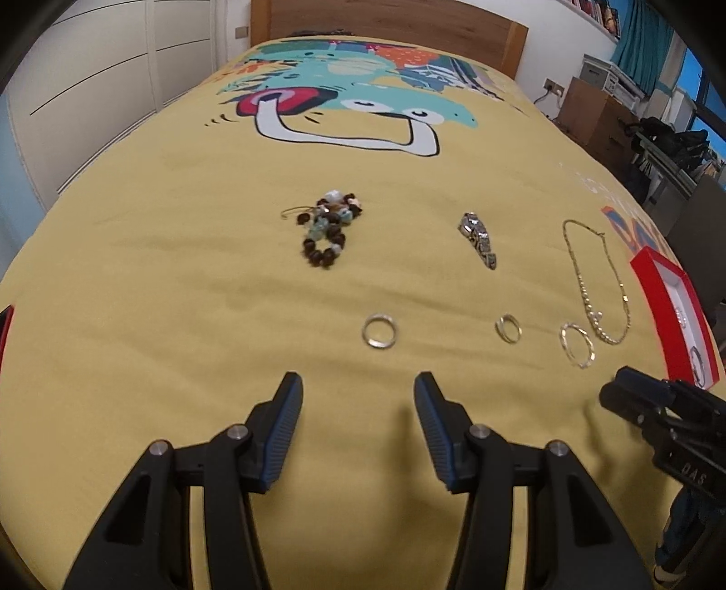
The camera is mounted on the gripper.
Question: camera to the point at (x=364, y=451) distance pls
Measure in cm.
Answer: 12.5 centimeters

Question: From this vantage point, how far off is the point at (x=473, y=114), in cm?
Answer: 45.1 centimeters

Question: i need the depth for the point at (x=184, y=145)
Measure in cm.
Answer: 28.9 centimeters

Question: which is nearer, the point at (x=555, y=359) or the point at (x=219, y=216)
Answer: The point at (x=555, y=359)

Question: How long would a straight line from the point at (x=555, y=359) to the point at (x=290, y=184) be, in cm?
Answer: 25.8 centimeters

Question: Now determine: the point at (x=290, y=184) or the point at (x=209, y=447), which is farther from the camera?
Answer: The point at (x=290, y=184)

